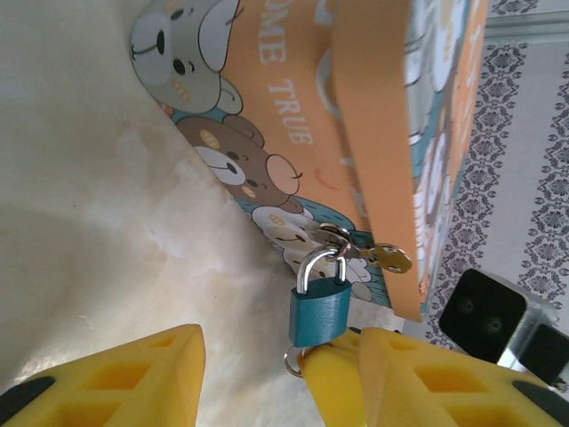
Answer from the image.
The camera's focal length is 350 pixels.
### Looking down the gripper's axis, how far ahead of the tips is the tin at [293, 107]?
~12 millimeters

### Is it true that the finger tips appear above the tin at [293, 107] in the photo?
no

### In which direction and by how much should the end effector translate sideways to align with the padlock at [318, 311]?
right: 14 millimeters

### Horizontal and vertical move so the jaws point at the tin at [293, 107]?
right: 2 millimeters, up: 60 millimeters

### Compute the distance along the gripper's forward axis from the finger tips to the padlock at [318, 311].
~34 millimeters

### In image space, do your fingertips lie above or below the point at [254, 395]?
above

